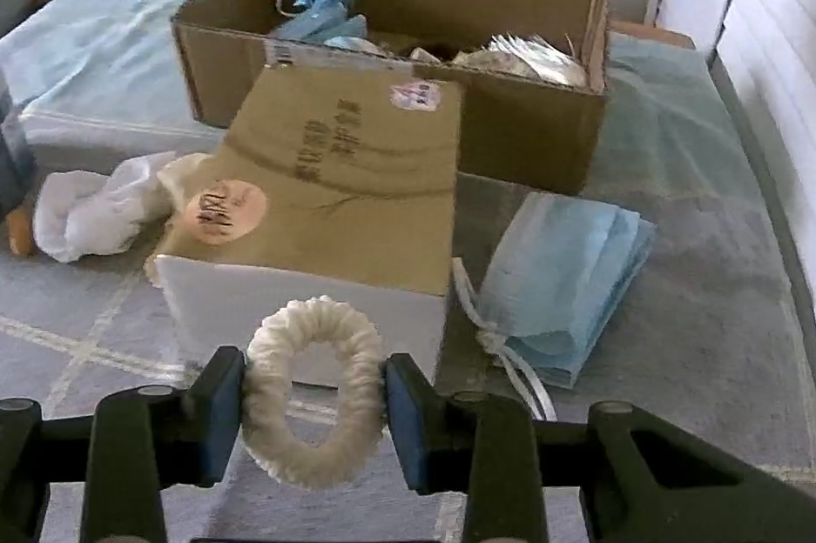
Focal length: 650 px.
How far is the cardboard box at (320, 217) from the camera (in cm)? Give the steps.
Physical size ≈ 9.2 cm
Opposite edges: (184, 209), (453, 226)
Apparent size = √((453 - 184)² + (226 - 209)²) = 270 px
Distance = focal length · physical size / apparent size = 650 · 9.2 / 270 = 22.1 cm
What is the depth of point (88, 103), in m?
0.403
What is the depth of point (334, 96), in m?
0.272
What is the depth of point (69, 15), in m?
0.522
